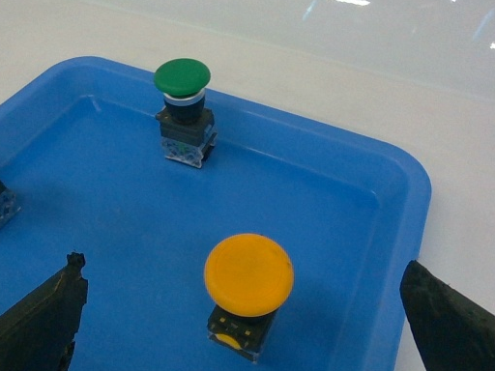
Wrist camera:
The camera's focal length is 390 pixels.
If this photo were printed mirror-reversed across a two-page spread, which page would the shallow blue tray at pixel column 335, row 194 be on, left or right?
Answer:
Left.
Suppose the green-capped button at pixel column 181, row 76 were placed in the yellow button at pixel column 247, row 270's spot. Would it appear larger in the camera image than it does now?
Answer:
Yes.
